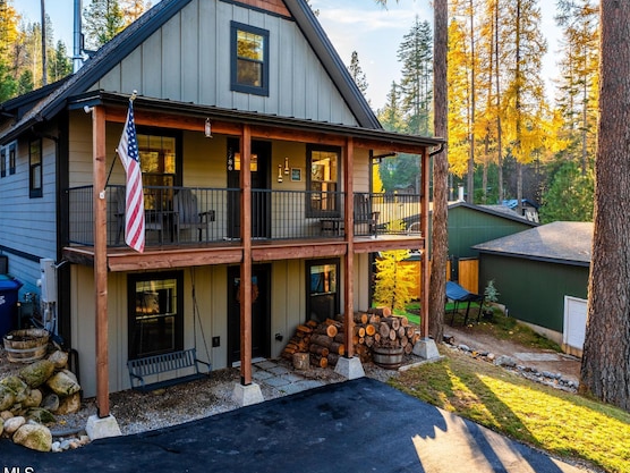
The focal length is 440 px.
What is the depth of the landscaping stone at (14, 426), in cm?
573.2
